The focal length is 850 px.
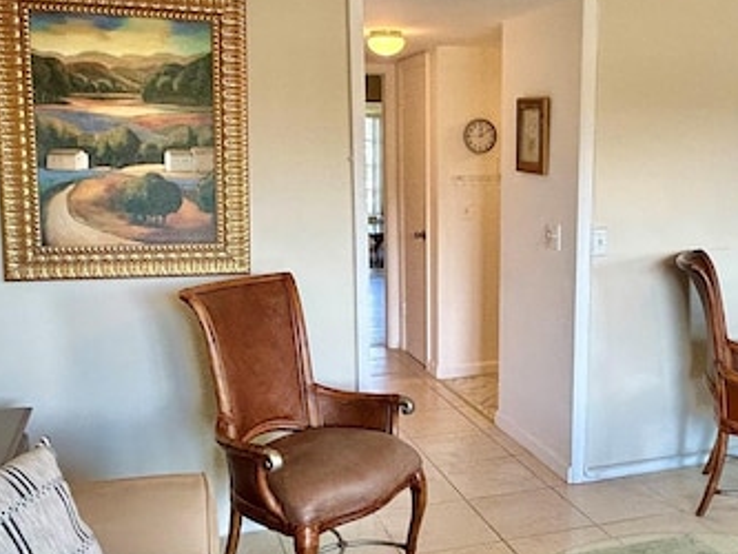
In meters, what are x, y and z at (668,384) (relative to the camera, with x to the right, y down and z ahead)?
(1.39, 0.50, 3.80)

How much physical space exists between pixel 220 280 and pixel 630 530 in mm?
1850

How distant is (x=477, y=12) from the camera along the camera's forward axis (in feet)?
13.0

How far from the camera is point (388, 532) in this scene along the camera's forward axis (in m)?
3.31

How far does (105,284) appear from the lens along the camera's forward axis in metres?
3.07

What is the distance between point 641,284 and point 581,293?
0.30 metres

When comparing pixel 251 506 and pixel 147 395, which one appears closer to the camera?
pixel 251 506

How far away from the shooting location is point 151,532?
7.08 feet

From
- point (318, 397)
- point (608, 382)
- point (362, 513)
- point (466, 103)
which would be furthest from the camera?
point (466, 103)

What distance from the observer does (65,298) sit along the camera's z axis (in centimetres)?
305

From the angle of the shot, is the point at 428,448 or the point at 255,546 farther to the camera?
the point at 428,448

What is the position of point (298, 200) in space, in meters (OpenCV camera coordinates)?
(-0.26, -0.29, 3.21)

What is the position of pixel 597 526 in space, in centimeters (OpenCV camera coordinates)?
(91, 99, 329)

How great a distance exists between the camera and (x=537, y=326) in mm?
4005

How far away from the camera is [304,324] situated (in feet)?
10.4

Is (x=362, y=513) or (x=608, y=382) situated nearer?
(x=362, y=513)

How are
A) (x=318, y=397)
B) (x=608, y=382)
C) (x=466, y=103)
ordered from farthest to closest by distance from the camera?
(x=466, y=103) → (x=608, y=382) → (x=318, y=397)

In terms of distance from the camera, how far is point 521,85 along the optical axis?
4.10 meters

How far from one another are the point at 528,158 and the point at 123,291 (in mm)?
1996

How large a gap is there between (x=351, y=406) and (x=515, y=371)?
1.46 meters

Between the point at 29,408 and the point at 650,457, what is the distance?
8.64 ft

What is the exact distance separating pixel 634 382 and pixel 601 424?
25cm

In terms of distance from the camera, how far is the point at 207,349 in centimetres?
283
